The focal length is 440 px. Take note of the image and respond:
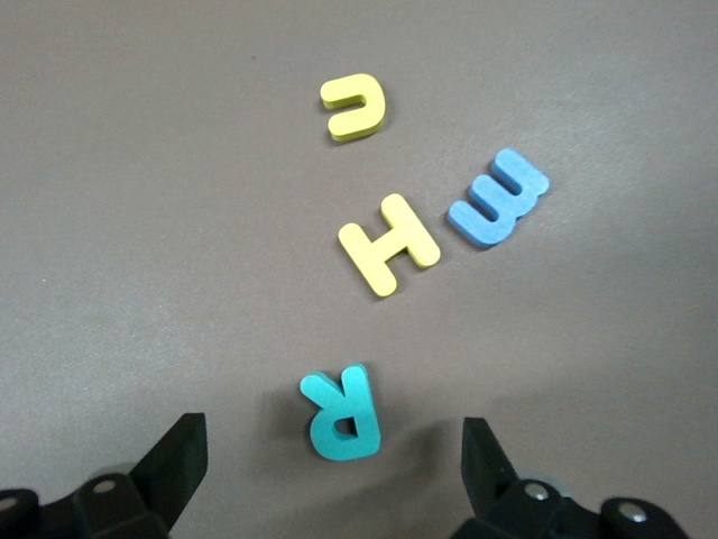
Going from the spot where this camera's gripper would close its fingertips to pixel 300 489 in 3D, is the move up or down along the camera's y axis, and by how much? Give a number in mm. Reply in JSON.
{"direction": "down", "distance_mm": 21}

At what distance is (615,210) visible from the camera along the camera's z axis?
17.2 cm

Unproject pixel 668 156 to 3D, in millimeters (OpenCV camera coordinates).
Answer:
(122, -47, 172)

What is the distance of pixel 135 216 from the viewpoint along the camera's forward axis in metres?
0.181

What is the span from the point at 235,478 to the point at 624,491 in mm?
149

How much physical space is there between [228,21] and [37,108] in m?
0.091

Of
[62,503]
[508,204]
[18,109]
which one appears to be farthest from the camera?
[18,109]

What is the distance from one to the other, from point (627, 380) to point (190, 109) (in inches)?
8.19

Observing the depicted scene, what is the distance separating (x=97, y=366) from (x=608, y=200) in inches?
8.54

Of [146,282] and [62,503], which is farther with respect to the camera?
[146,282]

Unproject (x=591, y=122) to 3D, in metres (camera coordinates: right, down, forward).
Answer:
(0.093, -0.061, 0.175)

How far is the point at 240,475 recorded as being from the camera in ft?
0.557

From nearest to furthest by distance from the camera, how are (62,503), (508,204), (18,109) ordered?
(62,503), (508,204), (18,109)

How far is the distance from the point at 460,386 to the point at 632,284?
7.8 centimetres

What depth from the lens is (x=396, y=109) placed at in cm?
17.9

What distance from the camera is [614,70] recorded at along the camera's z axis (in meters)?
0.176

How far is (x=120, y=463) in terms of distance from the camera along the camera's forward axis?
0.565ft

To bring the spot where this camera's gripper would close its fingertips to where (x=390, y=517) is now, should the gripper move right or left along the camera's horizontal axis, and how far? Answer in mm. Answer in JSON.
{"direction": "right", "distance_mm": 21}

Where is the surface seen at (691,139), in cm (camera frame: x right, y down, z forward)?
(13.2, -5.4, 17.2)

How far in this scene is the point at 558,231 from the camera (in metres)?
0.172

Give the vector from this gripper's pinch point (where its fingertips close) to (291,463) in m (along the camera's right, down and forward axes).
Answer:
(-0.018, 0.012, 0.005)

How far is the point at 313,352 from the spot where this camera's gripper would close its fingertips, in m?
0.034

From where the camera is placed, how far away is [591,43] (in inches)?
6.99

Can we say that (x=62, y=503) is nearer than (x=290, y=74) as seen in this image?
Yes

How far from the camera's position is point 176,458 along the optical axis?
0.126 meters

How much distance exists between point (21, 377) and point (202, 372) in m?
0.076
